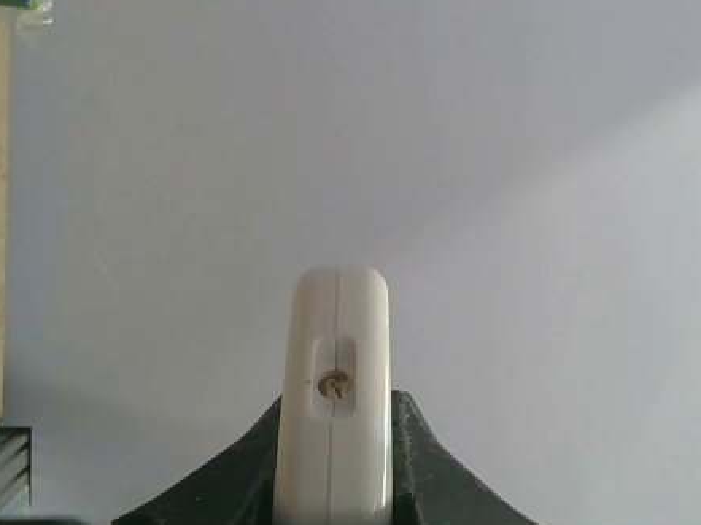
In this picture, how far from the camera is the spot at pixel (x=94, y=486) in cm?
76.4
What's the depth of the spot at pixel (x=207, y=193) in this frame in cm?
75.7
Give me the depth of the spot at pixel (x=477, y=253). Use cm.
78.6
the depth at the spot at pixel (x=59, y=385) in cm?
75.1
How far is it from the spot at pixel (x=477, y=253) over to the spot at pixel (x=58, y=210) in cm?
50.7
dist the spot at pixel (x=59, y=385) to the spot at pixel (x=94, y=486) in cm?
13.2
